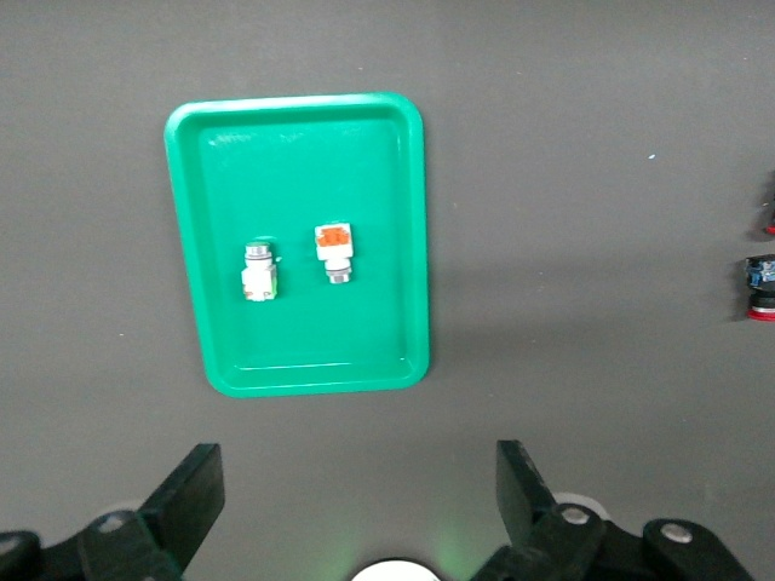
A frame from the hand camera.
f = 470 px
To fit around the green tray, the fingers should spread 0.262 m.
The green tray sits 0.513 m from the camera.
